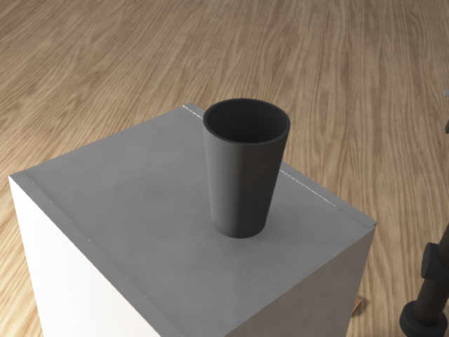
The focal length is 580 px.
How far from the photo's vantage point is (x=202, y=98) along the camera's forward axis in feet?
6.070

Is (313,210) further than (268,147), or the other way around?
(313,210)

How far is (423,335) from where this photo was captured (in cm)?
112.1

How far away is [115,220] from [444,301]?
778mm

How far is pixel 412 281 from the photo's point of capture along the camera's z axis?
1270mm

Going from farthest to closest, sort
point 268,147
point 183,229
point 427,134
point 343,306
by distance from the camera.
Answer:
point 427,134
point 343,306
point 183,229
point 268,147

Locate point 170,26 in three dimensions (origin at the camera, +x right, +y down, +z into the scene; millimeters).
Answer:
(-210, -555, 2281)

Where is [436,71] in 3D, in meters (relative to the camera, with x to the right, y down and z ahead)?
(0.754, -0.343, 2.077)

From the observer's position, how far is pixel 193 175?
0.598 m

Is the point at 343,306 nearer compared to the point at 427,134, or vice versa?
the point at 343,306

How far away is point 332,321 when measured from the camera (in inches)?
23.43

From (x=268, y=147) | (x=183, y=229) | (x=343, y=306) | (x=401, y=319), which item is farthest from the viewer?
(x=401, y=319)

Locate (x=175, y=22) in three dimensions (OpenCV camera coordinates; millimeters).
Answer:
(-196, -575, 2309)

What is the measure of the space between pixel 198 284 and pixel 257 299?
0.164 feet

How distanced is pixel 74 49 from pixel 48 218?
5.431 feet

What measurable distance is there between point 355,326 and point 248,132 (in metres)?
0.768

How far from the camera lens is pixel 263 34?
89.14 inches

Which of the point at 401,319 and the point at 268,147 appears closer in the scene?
the point at 268,147

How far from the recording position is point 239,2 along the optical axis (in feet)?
8.244

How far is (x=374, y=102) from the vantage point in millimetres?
1881

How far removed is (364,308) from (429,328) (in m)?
0.133

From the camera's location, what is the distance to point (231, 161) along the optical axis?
467mm

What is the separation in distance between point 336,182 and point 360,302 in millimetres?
415
